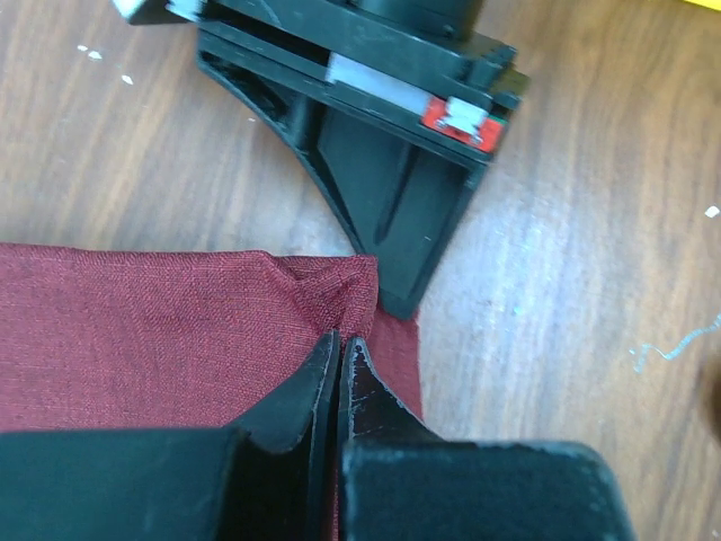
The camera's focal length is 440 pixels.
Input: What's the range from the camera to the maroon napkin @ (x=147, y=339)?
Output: That's 18.1 cm.
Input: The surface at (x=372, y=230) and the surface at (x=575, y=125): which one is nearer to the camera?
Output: The surface at (x=372, y=230) is nearer the lens.
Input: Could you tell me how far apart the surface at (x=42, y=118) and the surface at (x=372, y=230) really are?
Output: I'd say 16.4 cm.
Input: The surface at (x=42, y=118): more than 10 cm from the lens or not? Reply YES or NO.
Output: YES
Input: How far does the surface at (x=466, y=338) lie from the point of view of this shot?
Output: It's roughly 19.1 cm from the lens.
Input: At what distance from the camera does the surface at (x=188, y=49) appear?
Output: It's roughly 20.0 cm from the lens.
